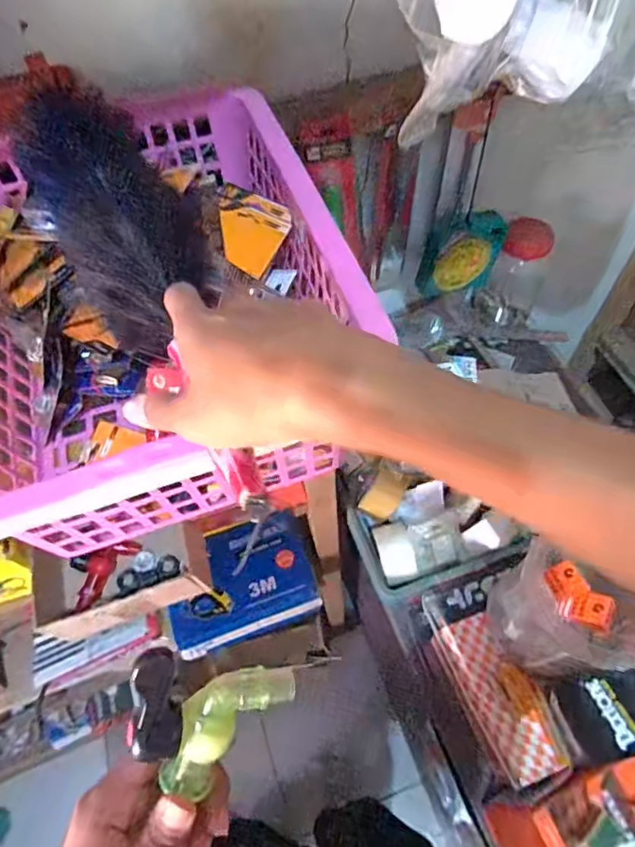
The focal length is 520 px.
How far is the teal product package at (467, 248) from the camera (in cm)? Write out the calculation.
Edges: (420, 292), (505, 219)
Actual span ≈ 18.3 cm
Span in the image = sqrt((505 - 420)^2 + (292 - 219)^2) = 112 px
Distance = focal length * actual span / span in the image = 520 * 18.3 / 112 = 85.0 cm
